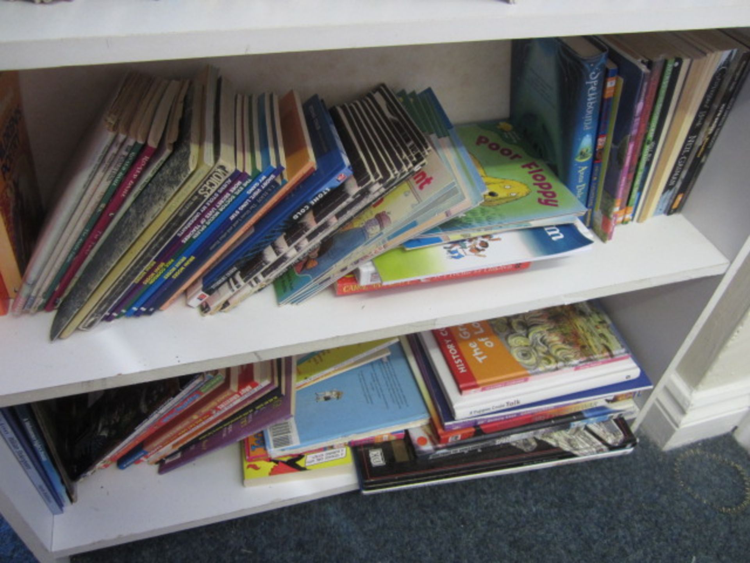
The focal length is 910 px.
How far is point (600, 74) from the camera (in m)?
0.815
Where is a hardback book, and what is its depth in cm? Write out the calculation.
Position in the image: (490, 461)
Opposite edges: (358, 472), (634, 438)
Apparent size = sqrt((634 - 358)^2 + (472 - 438)^2) = 278 px
Physical size: about 31.3 cm
Distance from the camera = focal length * physical size / apparent size = 910 * 31.3 / 278 = 102.5 cm
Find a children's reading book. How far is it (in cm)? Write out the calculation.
Position in the image: (483, 253)
Opposite edges: (376, 268), (591, 235)
Apparent size = sqrt((591 - 376)^2 + (268 - 235)^2) = 218 px
Physical size: about 20.5 cm
Distance from the camera = focal length * physical size / apparent size = 910 * 20.5 / 218 = 85.6 cm
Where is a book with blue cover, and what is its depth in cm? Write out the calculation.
Position in the image: (290, 203)
Opposite edges: (196, 305), (337, 133)
Apparent size = sqrt((337 - 196)^2 + (305 - 133)^2) = 222 px
Physical size: about 19.6 cm
Distance from the camera = focal length * physical size / apparent size = 910 * 19.6 / 222 = 80.3 cm
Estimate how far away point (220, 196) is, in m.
0.754
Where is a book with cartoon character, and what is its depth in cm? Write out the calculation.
Position in the image: (507, 187)
Opposite edges: (409, 242), (556, 176)
Apparent size = sqrt((556 - 409)^2 + (242 - 176)^2) = 161 px
Physical size: about 15.8 cm
Distance from the camera = focal length * physical size / apparent size = 910 * 15.8 / 161 = 89.3 cm
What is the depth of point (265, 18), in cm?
67.0
